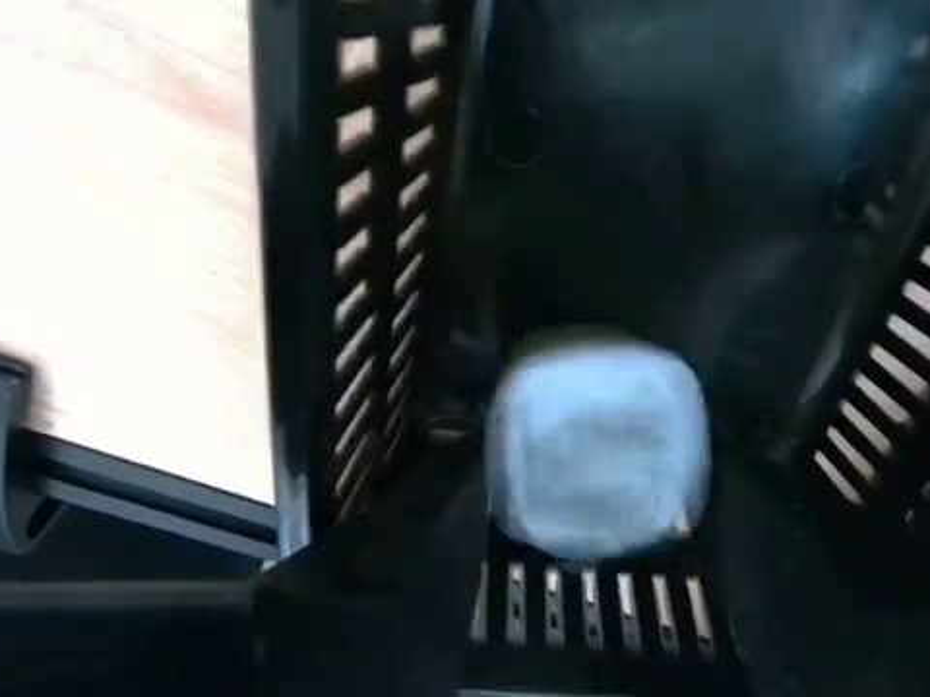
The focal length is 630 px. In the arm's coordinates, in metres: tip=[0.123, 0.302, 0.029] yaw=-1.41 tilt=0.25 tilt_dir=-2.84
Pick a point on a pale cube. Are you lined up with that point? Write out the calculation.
Pale cube: at (599, 455)
Spot straight below the gripper: (590, 458)
Error right in the image ≈ -0.001 m
Error up in the image ≈ 0.008 m
Image right, in the arm's axes = (cos(yaw), sin(yaw)) = (cos(-1.41), sin(-1.41)) = (0.160, -0.987)
Image up, in the arm's axes = (-sin(yaw), cos(yaw)) = (0.987, 0.160)
Move = error right · image right + error up · image up = -0.001 · (0.160, -0.987) + 0.008 · (0.987, 0.160) = (0.008, 0.002) m
New position = tip + move = (0.123, 0.302) + (0.008, 0.002) = (0.131, 0.304) m
Distance to move = √(0.008² + 0.002²) = 0.008 m
Lined up (within 0.02 m)? 0.008 < 0.02, so yes
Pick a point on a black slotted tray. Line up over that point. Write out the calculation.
Black slotted tray: at (372, 291)
Spot straight below the gripper: (590, 458)
Error right in the image ≈ -0.034 m
Error up in the image ≈ 0.032 m
Image right, in the arm's axes = (cos(yaw), sin(yaw)) = (cos(-1.41), sin(-1.41)) = (0.160, -0.987)
Image up, in the arm's axes = (-sin(yaw), cos(yaw)) = (0.987, 0.160)
Move = error right · image right + error up · image up = -0.034 · (0.160, -0.987) + 0.032 · (0.987, 0.160) = (0.026, 0.039) m
New position = tip + move = (0.123, 0.302) + (0.026, 0.039) = (0.149, 0.341) m
Distance to move = √(0.026² + 0.039²) = 0.047 m
Lined up before the move (within 0.02 m)? 0.047 ≥ 0.02, so no
